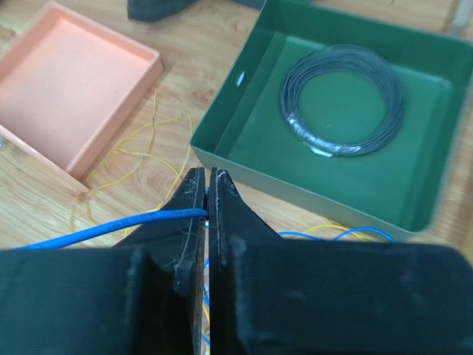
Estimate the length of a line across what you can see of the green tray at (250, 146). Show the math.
Actual size: about 19.2 cm
Opposite edges: (304, 208), (359, 16)
Size in pixels = sqrt((359 - 304)^2 + (208 - 16)^2) = 200 px
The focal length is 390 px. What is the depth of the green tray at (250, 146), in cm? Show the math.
Depth = focal length * actual size / size in pixels = 390 * 19.2 / 200 = 37.4 cm
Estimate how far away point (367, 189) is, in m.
0.353
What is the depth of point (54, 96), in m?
0.466
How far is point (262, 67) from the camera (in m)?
0.426
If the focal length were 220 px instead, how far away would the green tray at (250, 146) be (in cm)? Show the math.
Depth = focal length * actual size / size in pixels = 220 * 19.2 / 200 = 21.1 cm
